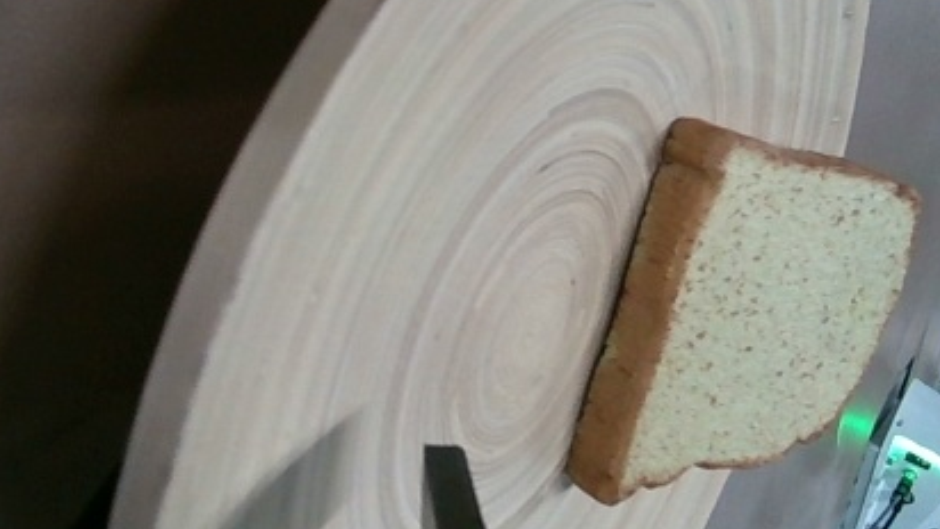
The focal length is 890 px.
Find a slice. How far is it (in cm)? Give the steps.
Location: (767, 263)
Endpoints: (704, 466), (803, 150)
Apparent size = sqrt((803 - 704)**2 + (466 - 150)**2) = 331 px
True size ~ 10.5 cm
Depth = focal length * true size / apparent size = 890 * 10.5 / 331 = 28.2 cm
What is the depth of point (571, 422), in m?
0.27
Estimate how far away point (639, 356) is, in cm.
25.3
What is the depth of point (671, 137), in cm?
24.8
